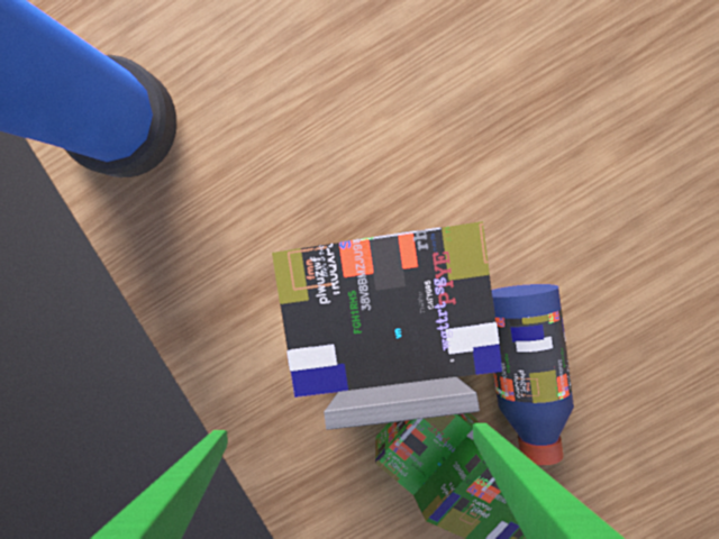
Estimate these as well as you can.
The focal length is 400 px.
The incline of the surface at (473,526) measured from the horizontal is 26 deg.
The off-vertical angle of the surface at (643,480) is 90 deg.
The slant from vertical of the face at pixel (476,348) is 90 deg.
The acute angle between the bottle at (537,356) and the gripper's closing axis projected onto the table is 82 deg.
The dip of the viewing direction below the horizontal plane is 86 deg.
